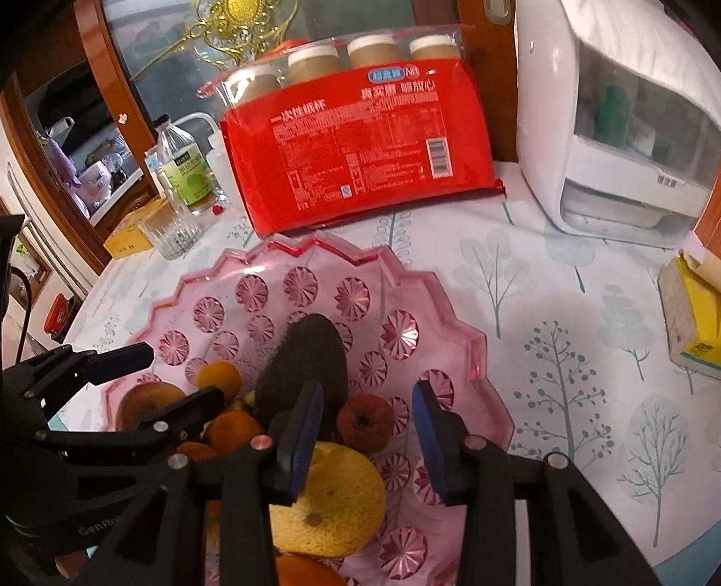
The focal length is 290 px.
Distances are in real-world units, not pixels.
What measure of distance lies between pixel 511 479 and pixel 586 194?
271 mm

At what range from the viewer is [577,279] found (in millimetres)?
210

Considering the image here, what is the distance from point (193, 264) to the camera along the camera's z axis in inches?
13.55

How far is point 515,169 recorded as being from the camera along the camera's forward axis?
0.34 m

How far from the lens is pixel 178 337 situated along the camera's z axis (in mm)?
201

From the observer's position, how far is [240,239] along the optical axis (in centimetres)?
35.0

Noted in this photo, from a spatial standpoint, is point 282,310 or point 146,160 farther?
point 146,160

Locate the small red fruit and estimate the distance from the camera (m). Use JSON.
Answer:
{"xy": [366, 424], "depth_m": 0.136}

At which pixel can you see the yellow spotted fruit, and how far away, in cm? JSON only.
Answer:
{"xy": [328, 501], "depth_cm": 9.0}

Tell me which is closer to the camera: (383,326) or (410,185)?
(383,326)

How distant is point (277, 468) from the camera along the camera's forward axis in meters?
0.07

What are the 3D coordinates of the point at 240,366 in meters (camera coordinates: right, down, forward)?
(-0.097, 0.058, 0.211)

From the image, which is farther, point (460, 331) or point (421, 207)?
point (421, 207)

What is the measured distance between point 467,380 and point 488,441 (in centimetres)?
5.5

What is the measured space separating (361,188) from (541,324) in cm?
20.9

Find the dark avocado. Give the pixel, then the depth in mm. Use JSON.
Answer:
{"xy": [305, 361], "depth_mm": 155}

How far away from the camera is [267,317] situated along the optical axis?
0.22 metres

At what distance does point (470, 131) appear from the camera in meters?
0.25

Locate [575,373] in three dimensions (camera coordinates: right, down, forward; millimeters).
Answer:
(159, 56, 162)

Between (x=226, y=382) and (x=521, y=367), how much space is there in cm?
21.3
